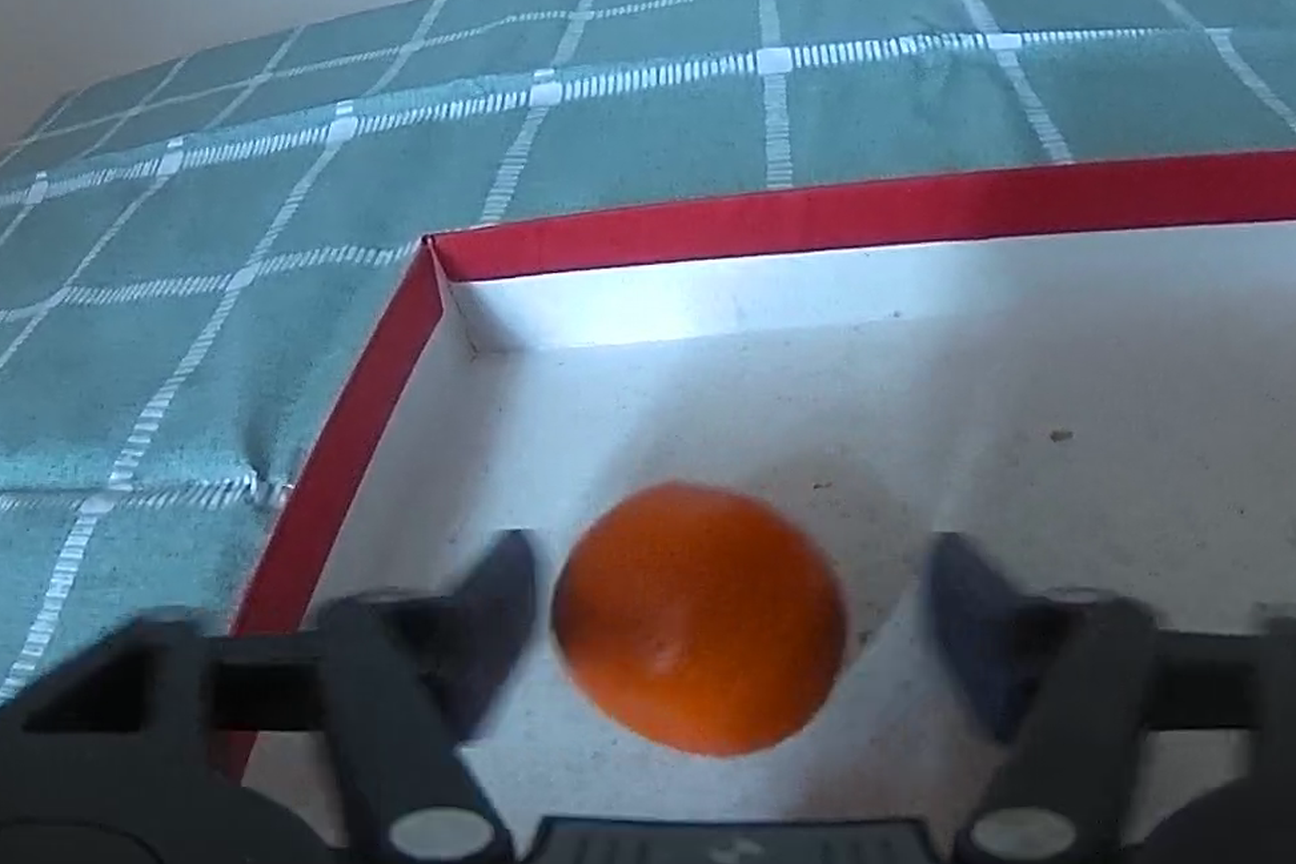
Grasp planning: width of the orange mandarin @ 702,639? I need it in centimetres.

3.9 cm

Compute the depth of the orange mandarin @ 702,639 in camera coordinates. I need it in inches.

4.7 in

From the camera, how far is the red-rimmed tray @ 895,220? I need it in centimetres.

22.1 cm

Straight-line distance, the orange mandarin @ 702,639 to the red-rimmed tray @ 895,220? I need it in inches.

4.9 in

